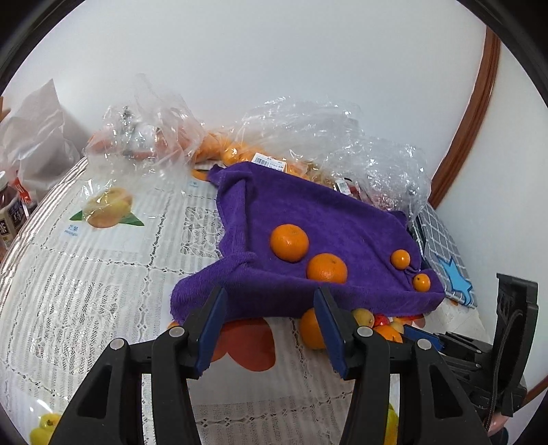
Cropping slivers off the image's upper edge, which object is lost sooner, the orange near (288, 238) or the yellow-green fruit near (364, 317)? Format: JSON

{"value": "the orange"}

With y pointing up, when moving the mouse from the orange near (288, 238) to the yellow-green fruit near (364, 317), is the vertical offset positive or negative? Format: JSON

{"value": "negative"}

To slide the yellow-green fruit near (364, 317) toward the centre of the photo, which side of it should I push, left or right? Format: JSON

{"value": "right"}

